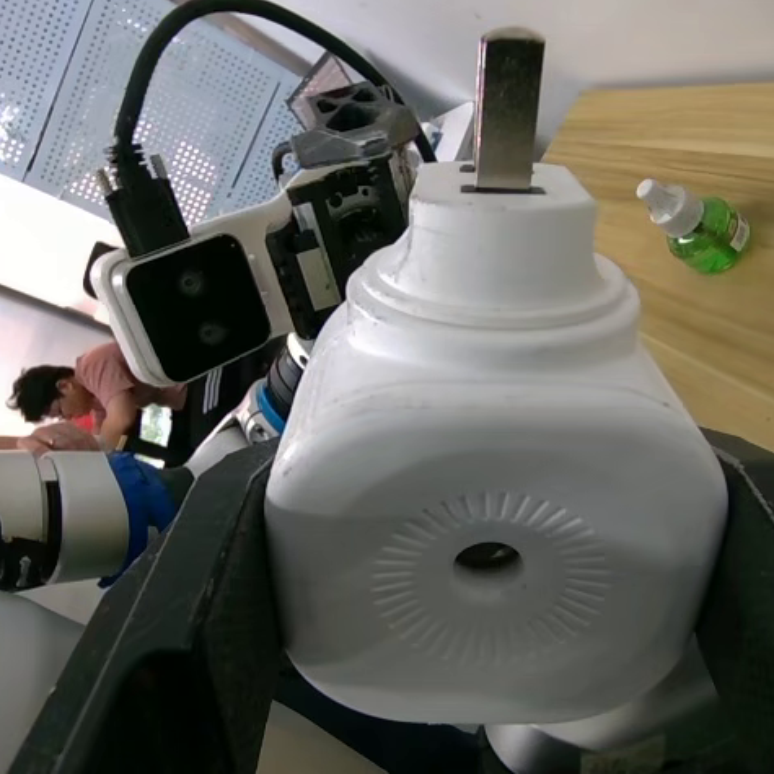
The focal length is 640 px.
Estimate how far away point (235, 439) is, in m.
0.352
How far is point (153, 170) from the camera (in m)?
0.193
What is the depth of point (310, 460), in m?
0.070
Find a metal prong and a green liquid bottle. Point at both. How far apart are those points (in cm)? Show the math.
Metal prong: pixel (510, 49), depth ≈ 7.0 cm
Green liquid bottle: pixel (709, 235), depth ≈ 39.0 cm
Offset across the image ≈ 17.9 cm
Depth offset = 39.0 - 7.0 = 32.0 cm
Distance = sqrt(offset across the image^2 + depth offset^2) = sqrt(17.9^2 + 32.0^2) = 36.7 cm
